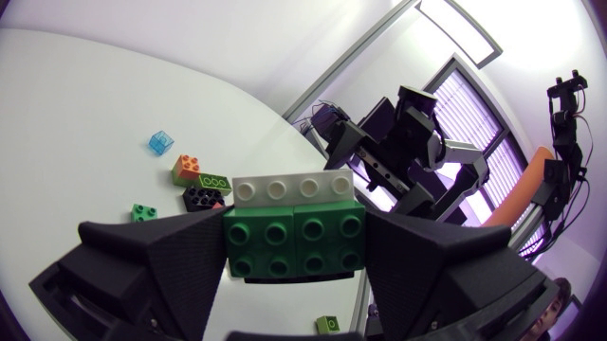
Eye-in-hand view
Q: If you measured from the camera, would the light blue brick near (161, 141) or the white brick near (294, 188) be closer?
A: The white brick.
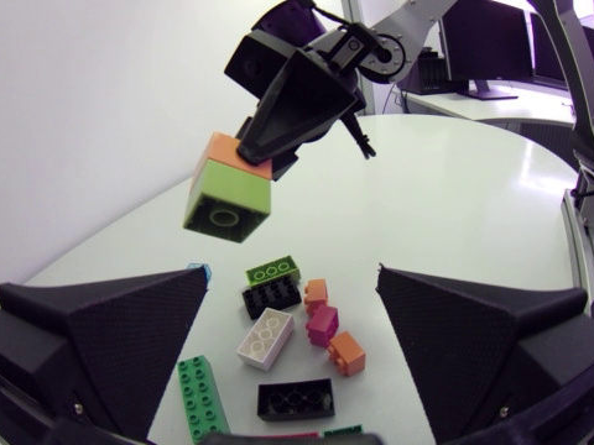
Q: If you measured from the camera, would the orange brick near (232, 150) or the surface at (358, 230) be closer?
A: The orange brick near (232, 150).
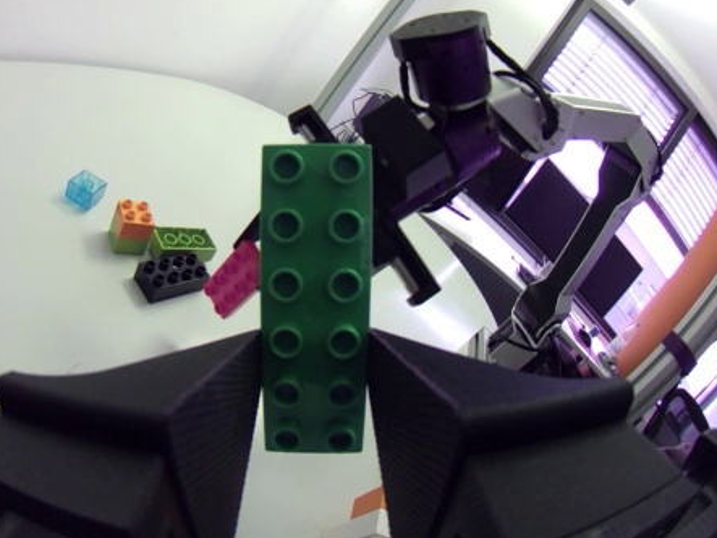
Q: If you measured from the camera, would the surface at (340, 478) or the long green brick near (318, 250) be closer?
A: The long green brick near (318, 250).
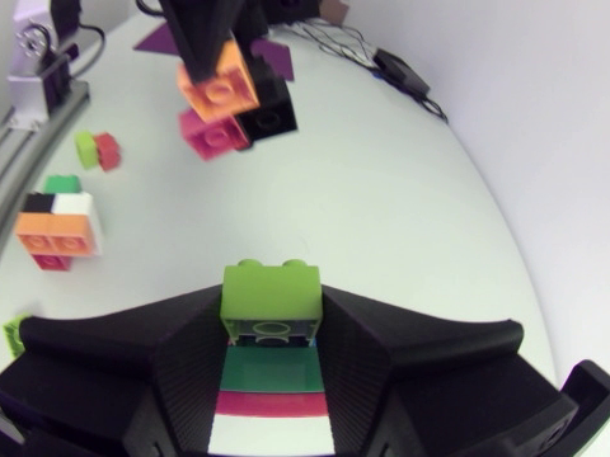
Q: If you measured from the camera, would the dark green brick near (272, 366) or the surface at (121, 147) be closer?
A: The dark green brick near (272, 366).
